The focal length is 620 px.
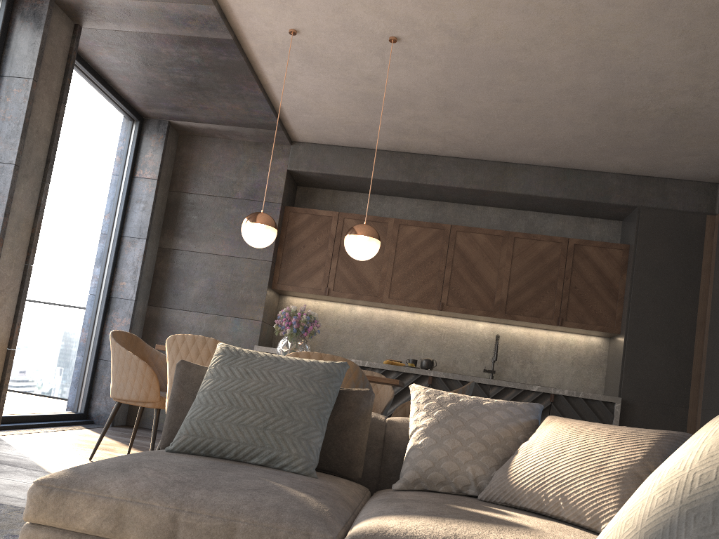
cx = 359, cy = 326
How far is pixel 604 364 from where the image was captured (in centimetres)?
613

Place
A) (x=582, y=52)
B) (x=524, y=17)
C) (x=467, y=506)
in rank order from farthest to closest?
(x=582, y=52)
(x=524, y=17)
(x=467, y=506)

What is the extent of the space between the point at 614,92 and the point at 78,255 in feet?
14.8

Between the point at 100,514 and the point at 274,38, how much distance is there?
150 inches

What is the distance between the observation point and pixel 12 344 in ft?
14.1

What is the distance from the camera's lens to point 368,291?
20.1 ft

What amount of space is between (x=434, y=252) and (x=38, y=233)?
3467 mm

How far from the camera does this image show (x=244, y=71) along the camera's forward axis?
487cm

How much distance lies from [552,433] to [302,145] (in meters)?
4.87

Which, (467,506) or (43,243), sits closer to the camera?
(467,506)

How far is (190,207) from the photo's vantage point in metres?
6.30

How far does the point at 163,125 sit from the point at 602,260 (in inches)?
175

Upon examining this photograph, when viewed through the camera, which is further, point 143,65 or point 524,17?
point 143,65

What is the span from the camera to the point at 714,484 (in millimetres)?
957

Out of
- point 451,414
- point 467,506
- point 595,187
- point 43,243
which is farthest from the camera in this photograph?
point 595,187

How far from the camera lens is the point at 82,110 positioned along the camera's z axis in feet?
17.0

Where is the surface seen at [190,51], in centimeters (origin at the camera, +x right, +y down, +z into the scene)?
(-127, -208, 468)

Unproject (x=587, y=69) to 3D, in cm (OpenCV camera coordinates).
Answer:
(155, -175, 422)

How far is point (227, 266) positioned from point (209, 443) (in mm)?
4304

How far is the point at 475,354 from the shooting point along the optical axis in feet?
20.6

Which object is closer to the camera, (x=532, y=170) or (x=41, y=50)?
(x=41, y=50)

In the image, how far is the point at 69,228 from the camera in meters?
5.24

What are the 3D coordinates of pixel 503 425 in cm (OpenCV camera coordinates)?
(51, 35, 219)
